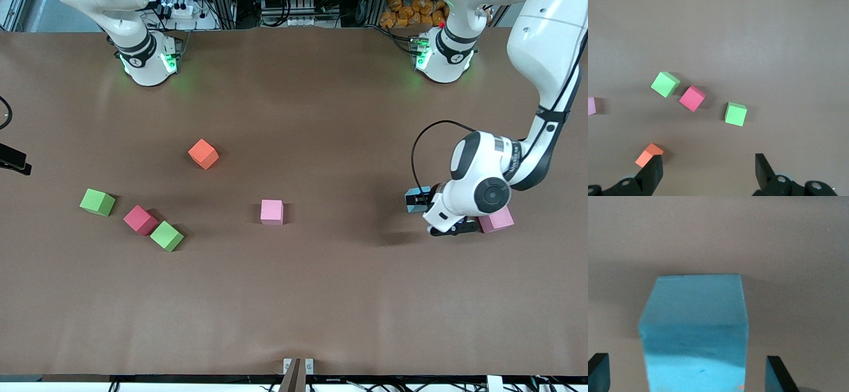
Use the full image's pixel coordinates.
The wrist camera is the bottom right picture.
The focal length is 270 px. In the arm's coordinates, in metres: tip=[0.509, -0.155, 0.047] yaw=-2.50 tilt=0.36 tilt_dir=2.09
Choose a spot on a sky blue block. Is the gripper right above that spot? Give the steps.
Sky blue block: at (694, 335)
Spot straight below the gripper: (687, 368)
Offset right in the image ≈ 0.005 m
Offset up in the image ≈ 0.026 m
Image right, in the arm's axes = (cos(yaw), sin(yaw)) = (cos(-2.50), sin(-2.50)) = (-0.801, -0.598)
Image up, in the arm's axes = (-sin(yaw), cos(yaw)) = (0.598, -0.801)
Move = offset right * image right + offset up * image up = 0.005 * (-0.801, -0.598) + 0.026 * (0.598, -0.801) = (0.012, -0.024) m
Goal = tip + move = (0.509, -0.155) + (0.012, -0.024) = (0.521, -0.179) m
Length of the move = sqrt(0.012^2 + (-0.024)^2) = 0.027 m
Lined up (within 0.02 m)? 0.027 >= 0.02, so no
